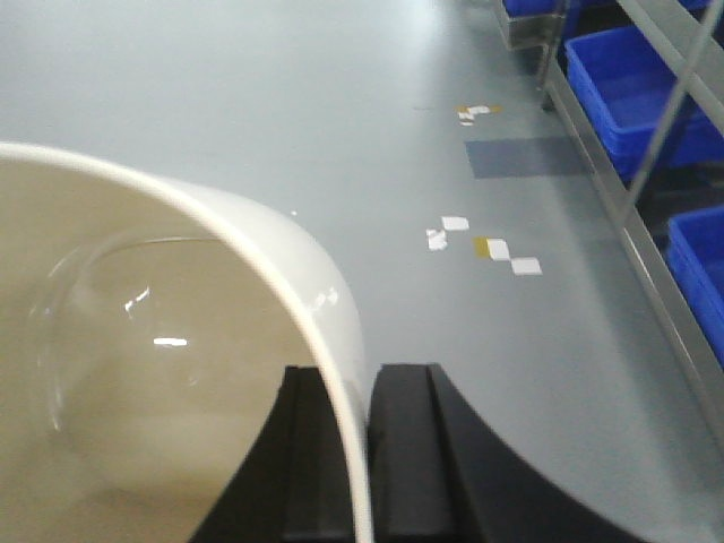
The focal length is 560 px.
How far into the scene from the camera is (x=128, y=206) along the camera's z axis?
149 mm

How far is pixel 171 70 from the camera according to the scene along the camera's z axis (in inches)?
86.51

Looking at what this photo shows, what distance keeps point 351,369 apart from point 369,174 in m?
1.613

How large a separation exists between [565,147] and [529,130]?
0.434ft

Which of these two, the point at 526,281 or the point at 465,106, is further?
the point at 465,106

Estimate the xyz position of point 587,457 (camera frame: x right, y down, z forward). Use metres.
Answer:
(0.430, 0.390, 1.074)

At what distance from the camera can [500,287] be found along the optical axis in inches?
53.78

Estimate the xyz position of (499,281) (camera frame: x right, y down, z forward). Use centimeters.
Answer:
(34.1, 7.0, 138.3)

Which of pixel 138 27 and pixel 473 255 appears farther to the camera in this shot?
pixel 138 27

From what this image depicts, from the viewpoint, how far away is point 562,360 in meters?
1.219

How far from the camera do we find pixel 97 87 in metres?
2.137

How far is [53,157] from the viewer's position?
0.117 meters

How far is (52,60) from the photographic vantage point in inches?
90.96

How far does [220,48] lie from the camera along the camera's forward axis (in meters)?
2.328

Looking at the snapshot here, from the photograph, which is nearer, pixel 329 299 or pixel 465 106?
pixel 329 299

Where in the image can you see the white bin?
(137, 375)

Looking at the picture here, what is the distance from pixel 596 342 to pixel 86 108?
185.4 centimetres

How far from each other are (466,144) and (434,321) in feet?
2.304
